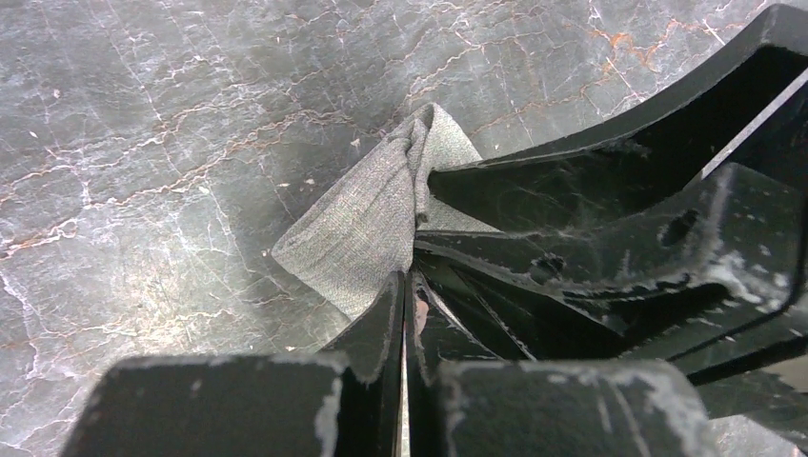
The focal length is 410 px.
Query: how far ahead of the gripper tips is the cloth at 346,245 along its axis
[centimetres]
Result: about 1.0 cm
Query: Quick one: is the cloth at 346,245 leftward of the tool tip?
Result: yes
